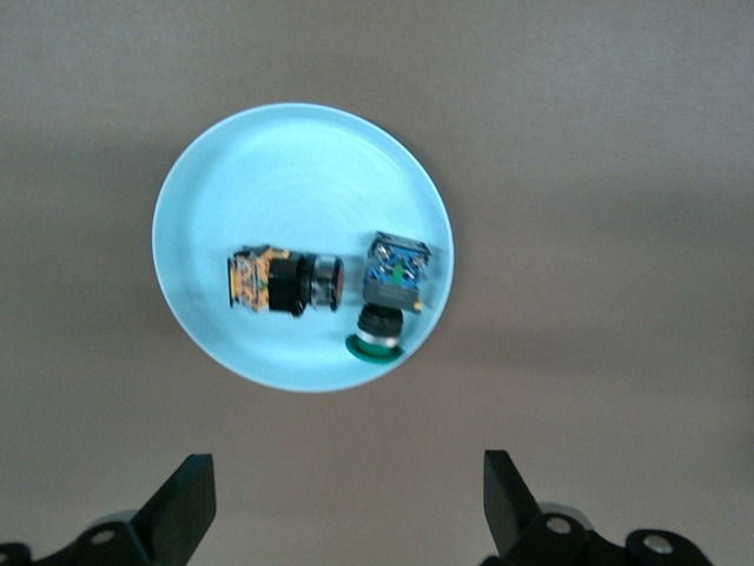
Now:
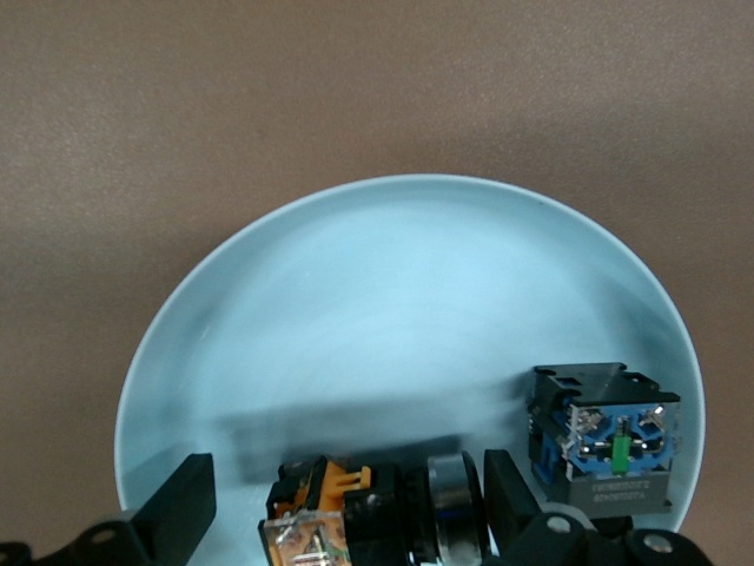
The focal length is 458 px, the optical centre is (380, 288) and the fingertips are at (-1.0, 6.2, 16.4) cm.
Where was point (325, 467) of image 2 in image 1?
[267, 248]
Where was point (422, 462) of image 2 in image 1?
[314, 255]
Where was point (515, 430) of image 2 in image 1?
[360, 263]
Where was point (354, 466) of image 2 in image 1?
[281, 249]
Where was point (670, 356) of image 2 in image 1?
[442, 238]
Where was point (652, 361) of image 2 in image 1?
[435, 242]
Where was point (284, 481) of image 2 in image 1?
[244, 249]
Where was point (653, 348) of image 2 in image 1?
[436, 234]
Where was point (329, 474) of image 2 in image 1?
[268, 250]
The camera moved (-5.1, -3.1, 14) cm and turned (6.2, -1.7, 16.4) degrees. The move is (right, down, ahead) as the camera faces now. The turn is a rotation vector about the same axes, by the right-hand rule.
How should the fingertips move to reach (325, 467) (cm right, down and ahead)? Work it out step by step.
Same point in image 1: (267, 248)
Lens distortion: small
Without the rotation = (267, 248) rotated by (-6.2, 1.7, -16.4) degrees = (282, 328)
Parallax in y = 328 − 467 = -139 px
Pixels from centre = 328 − 288 = 40 px
Depth = (focal length × move down − pixels from centre × move ahead) ÷ parallax = (458 × (-3.1) − 40 × 14) ÷ (-139) = (-1419.8 − 560) ÷ (-139) = -1979.8 ÷ (-139) = 14.2 cm
Right of the camera = (x − centre x) × depth ÷ focal length = (325 − 380) × 14.2 ÷ 458 = -1.7 cm
Down from the camera = (y − centre y) × depth ÷ focal length = (467 − 288) × 14.2 ÷ 458 = 5.5 cm
From the fingertips = (right, down, depth) − fingertips = (-1.7, 5.5, 14.2) − (-1.0, 6.2, 16.4) = (-0.7, -0.7, -2.2) cm
Between the fingers? yes
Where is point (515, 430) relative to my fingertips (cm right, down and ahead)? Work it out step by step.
Same point in image 1: (360, 263)
Lens distortion: small
Without the rotation = (360, 263) rotated by (-6.2, 1.7, -16.4) degrees = (374, 317)
Parallax in x = 374 − 515 = -141 px
Pixels from centre = 374 − 380 = -6 px
Depth = (focal length × move right − pixels from centre × move ahead) ÷ parallax = (458 × (-5.1) − (-6) × 14) ÷ (-141) = (-2335.8 − (-84)) ÷ (-141) = -2251.8 ÷ (-141) = 16.0 cm
Right of the camera = (x − centre x) × depth ÷ focal length = (515 − 380) × 16.0 ÷ 458 = 4.7 cm
Down from the camera = (y − centre y) × depth ÷ focal length = (430 − 288) × 16.0 ÷ 458 = 5.0 cm
From the fingertips = (right, down, depth) − fingertips = (4.7, 5.0, 16.0) − (-1.0, 6.2, 16.4) = (5.7, -1.2, -0.4) cm
Between the fingers? no
